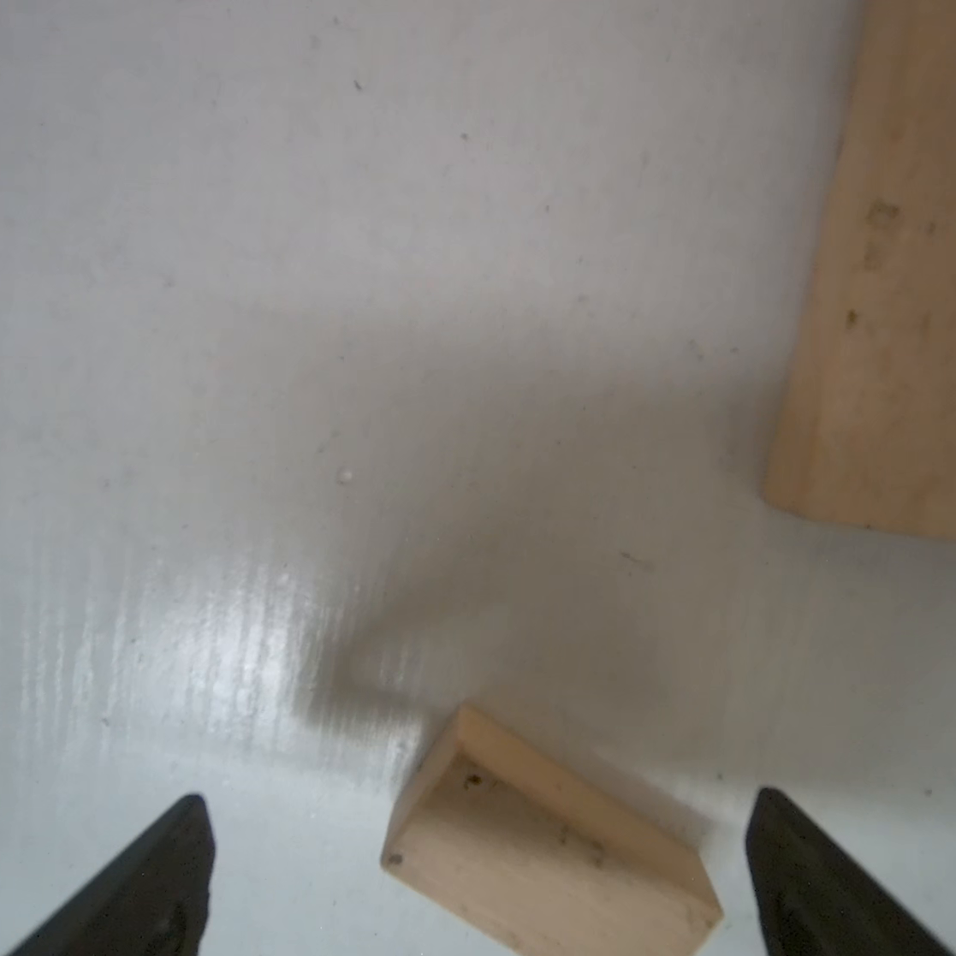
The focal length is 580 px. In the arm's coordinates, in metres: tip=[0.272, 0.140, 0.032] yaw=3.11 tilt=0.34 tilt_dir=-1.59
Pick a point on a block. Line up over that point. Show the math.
Block: at (507, 840)
Where the gripper would land: (464, 786)
Error right in the image ≈ 0.008 m
Error up in the image ≈ -0.011 m
Image right, in the arm's axes = (cos(yaw), sin(yaw)) = (cos(3.11), sin(3.11)) = (-1.000, 0.032)
Image up, in the arm's axes = (-sin(yaw), cos(yaw)) = (-0.032, -1.000)
Move = error right × image right + error up × image up = 0.008 × (-1.000, 0.032) + (-0.011) × (-0.032, -1.000) = (-0.008, 0.011) m
New position = tip + move = (0.272, 0.140) + (-0.008, 0.011) = (0.264, 0.151) m
Distance to move = √((-0.008)² + 0.011²) = 0.014 m
Lined up to begin with (within 0.02 m)? 0.014 < 0.02, so yes
